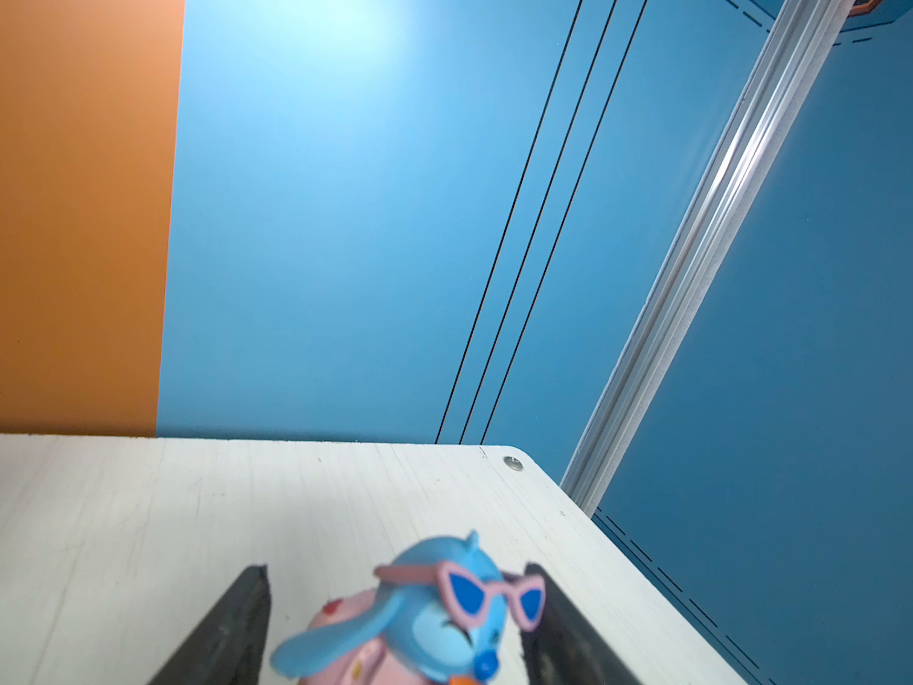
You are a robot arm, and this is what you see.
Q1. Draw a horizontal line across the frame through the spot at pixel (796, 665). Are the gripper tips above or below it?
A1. The gripper tips appear above the spot at pixel (796, 665) in the frame.

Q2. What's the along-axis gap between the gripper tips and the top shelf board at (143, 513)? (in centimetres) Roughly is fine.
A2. About 5 cm along the axis.

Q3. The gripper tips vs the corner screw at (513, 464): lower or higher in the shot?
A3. In the shot, the gripper tips appear lower than the corner screw at (513, 464).

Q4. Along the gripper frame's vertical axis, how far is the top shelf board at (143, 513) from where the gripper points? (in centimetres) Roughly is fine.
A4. The gripper should go 3 cm down.

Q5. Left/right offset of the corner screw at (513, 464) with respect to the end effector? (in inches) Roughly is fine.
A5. My estimate is 3 in right.

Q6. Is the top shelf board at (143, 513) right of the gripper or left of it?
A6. Should be left.

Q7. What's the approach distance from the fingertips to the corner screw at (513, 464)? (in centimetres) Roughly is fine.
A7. 14 cm ahead.

